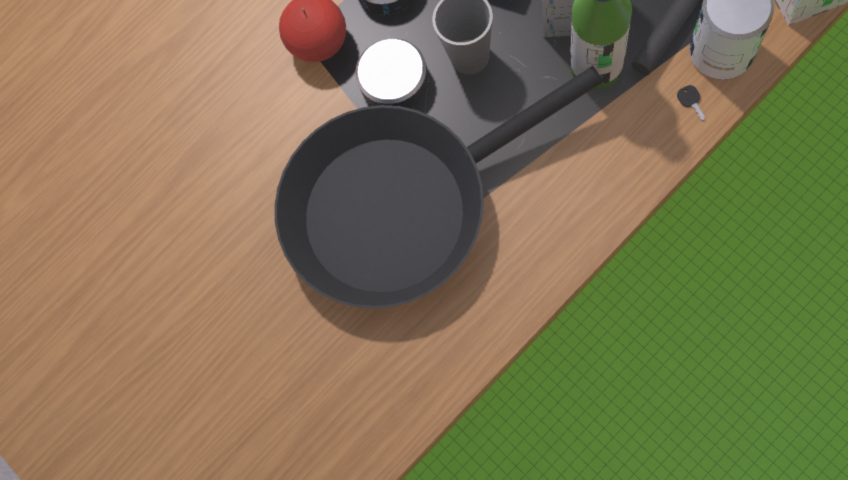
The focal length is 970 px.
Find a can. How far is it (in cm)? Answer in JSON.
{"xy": [392, 73], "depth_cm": 114.1}
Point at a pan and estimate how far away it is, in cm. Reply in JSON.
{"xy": [391, 199], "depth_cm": 113.3}
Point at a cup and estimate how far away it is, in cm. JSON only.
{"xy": [464, 28], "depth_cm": 115.0}
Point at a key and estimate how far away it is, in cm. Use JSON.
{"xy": [690, 99], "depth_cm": 111.8}
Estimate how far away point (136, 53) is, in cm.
123.4
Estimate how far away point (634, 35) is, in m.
1.151
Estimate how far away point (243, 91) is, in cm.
120.0
